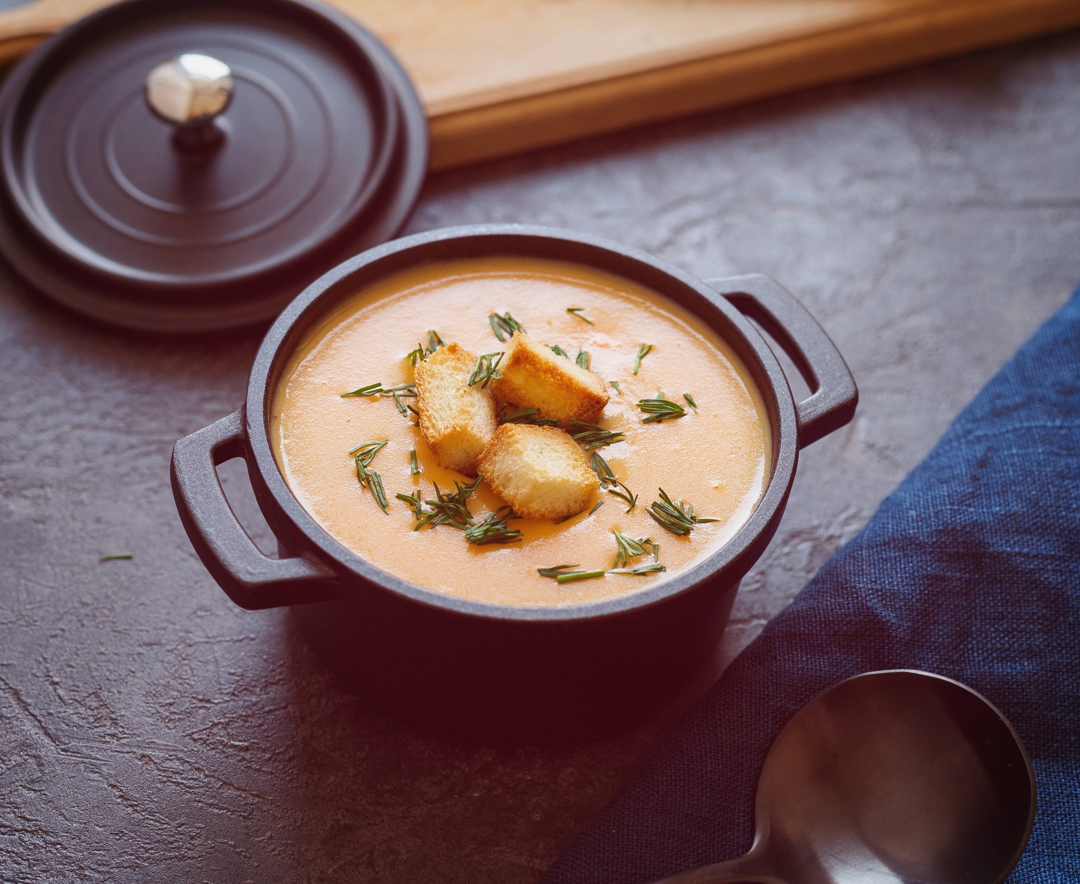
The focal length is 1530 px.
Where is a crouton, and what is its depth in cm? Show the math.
Location: (454, 408)
Endpoints: (441, 348), (468, 475)
Apparent size = √((468 - 441)² + (475 - 348)²) = 130 px
Physical size ≈ 2.5 cm
Depth = focal length × physical size / apparent size = 1530 × 2.5 / 130 = 29.4 cm
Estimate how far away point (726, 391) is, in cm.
31.2
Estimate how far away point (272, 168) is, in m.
0.378
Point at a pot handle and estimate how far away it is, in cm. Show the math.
Location: (228, 532)
Endpoints: (183, 439), (284, 603)
Apparent size = √((284 - 183)² + (603 - 439)²) = 193 px
Physical size ≈ 3.5 cm
Depth = focal length × physical size / apparent size = 1530 × 3.5 / 193 = 27.7 cm
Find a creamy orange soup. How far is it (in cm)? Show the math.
Location: (611, 343)
Endpoints: (274, 412), (767, 438)
Apparent size = √((767 - 274)² + (438 - 412)²) = 494 px
Physical size ≈ 9.8 cm
Depth = focal length × physical size / apparent size = 1530 × 9.8 / 494 = 30.4 cm
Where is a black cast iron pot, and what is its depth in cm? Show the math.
Location: (474, 635)
Endpoints: (237, 602), (852, 413)
Apparent size = √((852 - 237)² + (602 - 413)²) = 643 px
Physical size ≈ 12.1 cm
Depth = focal length × physical size / apparent size = 1530 × 12.1 / 643 = 28.8 cm
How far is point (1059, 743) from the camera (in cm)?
30.3
